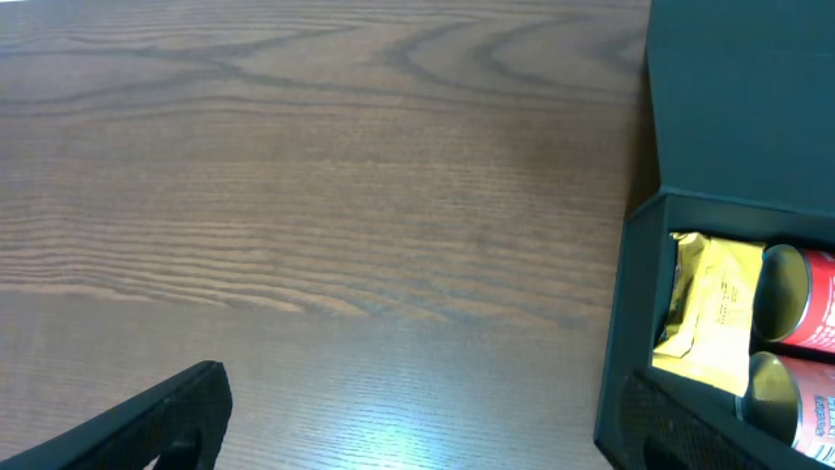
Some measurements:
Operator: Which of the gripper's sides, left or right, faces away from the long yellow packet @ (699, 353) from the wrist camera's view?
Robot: Left
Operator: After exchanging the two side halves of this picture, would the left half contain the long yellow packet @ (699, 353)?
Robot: Yes
